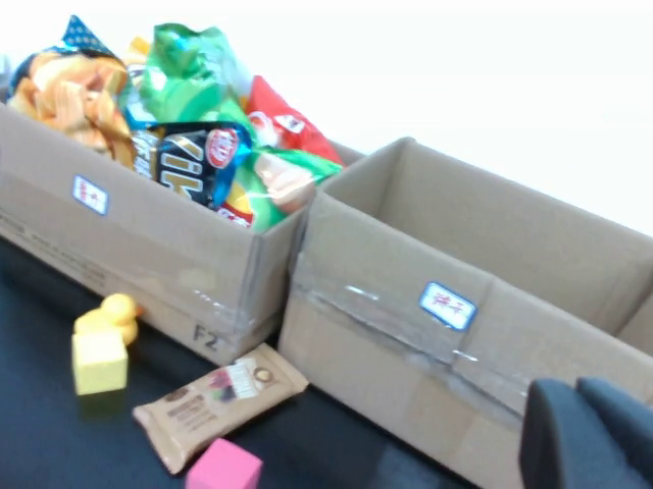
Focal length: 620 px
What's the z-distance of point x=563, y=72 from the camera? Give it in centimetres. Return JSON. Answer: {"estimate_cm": 58.3}
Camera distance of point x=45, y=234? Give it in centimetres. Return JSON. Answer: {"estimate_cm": 56.5}
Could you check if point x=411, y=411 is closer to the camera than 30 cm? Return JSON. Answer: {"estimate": false}
